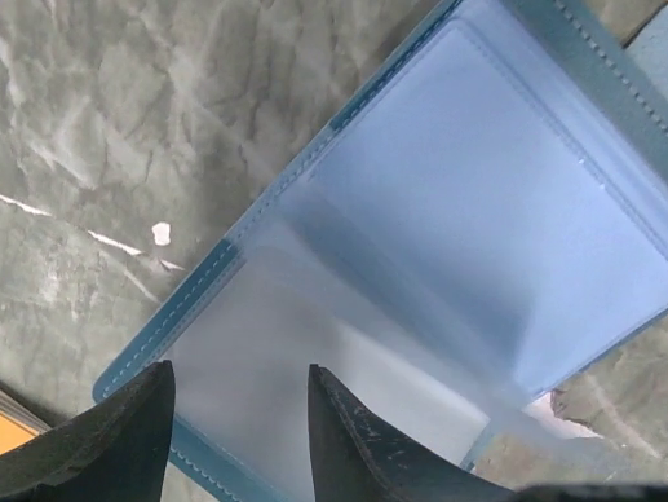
In the photo, the blue card holder at 504,211 is found to the right of the gripper.
Relative to the camera, the blue card holder at 504,211 sits at a depth of 148 mm.
